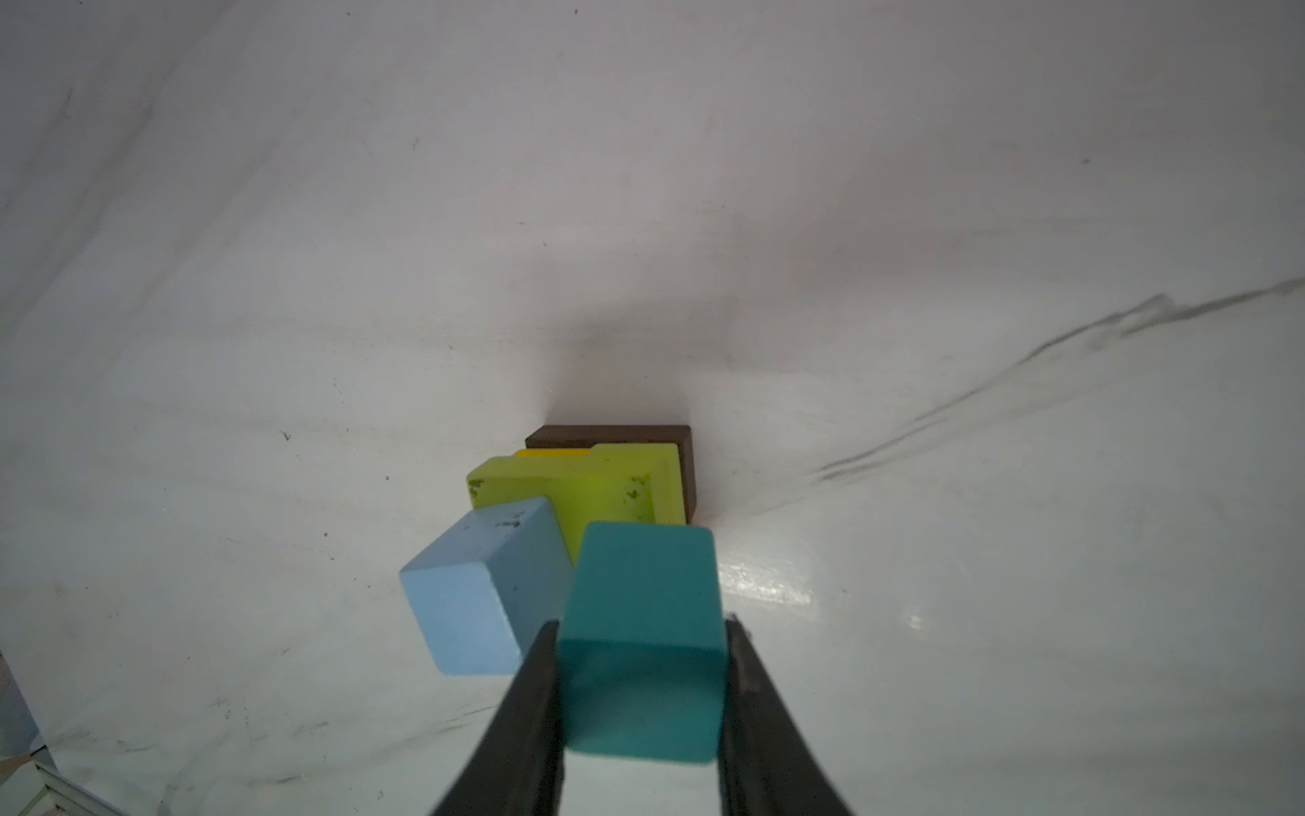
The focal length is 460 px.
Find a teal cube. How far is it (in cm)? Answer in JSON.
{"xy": [641, 636], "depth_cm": 7.9}
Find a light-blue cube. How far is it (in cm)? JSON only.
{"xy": [486, 585], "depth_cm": 10.6}
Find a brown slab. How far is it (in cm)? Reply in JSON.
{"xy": [554, 434], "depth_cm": 17.0}
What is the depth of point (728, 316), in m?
0.15
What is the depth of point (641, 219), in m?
0.15
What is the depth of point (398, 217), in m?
0.18
